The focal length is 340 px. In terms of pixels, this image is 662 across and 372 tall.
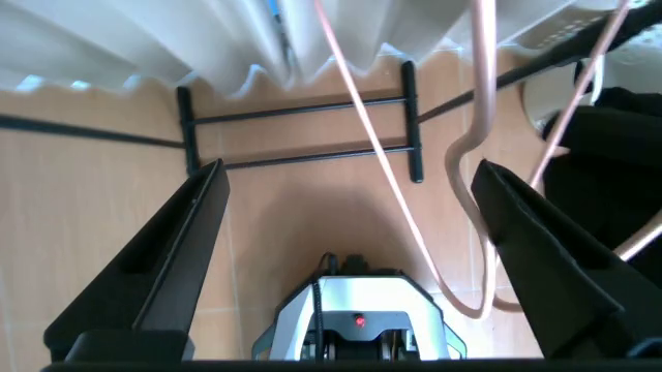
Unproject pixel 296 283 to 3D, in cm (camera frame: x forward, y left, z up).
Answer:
(120.0, 11.0, -35.1)

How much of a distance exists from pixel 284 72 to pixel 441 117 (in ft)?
1.803

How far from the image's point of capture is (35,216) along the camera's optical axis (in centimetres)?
117.1

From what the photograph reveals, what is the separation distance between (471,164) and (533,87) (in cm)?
30.9

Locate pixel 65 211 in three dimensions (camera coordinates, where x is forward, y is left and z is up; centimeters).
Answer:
(117.2, 91.2, -9.4)

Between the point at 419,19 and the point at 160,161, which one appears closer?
the point at 419,19

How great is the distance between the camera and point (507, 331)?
121.2 cm

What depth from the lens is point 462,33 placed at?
3.468 ft

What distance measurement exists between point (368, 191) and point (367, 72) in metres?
0.409

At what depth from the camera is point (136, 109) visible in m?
1.171

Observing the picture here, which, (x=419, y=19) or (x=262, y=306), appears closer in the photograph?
(x=419, y=19)

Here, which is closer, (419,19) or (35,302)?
(419,19)

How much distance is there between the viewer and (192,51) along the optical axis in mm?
787

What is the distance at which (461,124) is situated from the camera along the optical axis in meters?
1.167

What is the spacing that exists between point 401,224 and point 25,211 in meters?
1.312

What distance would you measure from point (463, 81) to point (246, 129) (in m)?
0.766

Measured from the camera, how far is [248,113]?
3.842ft

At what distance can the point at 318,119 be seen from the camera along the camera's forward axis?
3.836ft

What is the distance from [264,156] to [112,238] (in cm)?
60.3

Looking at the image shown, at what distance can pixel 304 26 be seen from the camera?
737 mm

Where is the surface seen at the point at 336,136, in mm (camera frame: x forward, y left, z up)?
(1171, -32, 165)
